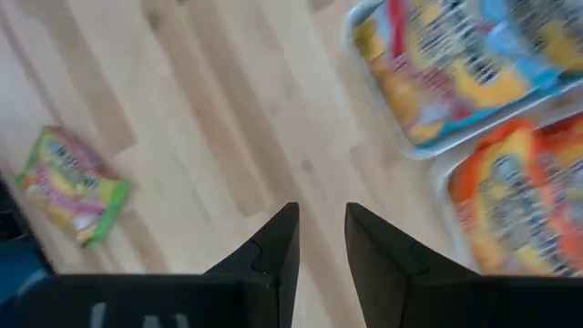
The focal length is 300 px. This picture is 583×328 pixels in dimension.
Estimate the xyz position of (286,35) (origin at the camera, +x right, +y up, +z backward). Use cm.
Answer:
(-1.0, 14.6, -32.7)

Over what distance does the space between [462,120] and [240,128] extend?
23.5 centimetres

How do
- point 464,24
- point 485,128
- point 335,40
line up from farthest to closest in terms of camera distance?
point 335,40 > point 485,128 > point 464,24

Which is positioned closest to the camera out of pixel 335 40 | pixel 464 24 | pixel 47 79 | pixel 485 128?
pixel 464 24

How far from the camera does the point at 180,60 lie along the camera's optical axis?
35.3 centimetres

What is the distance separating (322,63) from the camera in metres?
0.33

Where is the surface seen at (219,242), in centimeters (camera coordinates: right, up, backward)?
(-10.1, -10.1, -38.9)

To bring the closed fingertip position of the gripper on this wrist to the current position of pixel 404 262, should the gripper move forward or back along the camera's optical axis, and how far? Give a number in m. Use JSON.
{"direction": "back", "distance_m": 0.045}

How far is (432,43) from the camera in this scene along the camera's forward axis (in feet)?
0.68

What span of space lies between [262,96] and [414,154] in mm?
183

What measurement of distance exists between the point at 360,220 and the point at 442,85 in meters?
0.17

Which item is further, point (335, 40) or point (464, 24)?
point (335, 40)

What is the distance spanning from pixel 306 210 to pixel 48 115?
0.37 metres

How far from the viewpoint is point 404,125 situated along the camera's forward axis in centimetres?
25.2

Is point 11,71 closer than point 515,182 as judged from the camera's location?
No

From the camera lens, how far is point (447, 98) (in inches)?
8.70

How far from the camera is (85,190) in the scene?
1.199 ft

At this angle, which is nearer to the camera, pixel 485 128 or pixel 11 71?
pixel 485 128

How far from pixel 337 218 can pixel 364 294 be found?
0.27 m

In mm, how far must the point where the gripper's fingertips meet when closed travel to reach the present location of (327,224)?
256

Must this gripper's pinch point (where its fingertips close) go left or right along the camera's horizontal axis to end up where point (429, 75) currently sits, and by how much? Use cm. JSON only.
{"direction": "right", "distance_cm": 8.8}

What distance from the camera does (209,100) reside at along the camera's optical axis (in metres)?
0.36

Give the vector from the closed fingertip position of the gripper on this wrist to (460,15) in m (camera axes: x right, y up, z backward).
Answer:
(0.101, 0.120, -0.087)

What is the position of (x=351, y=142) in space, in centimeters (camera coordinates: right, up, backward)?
(6.3, 2.7, -33.6)

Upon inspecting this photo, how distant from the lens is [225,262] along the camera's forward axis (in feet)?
0.21

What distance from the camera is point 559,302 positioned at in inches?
1.36

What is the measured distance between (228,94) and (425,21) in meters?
0.23
